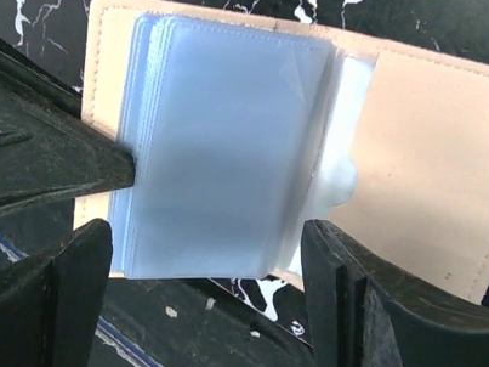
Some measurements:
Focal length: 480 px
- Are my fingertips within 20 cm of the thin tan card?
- Yep.
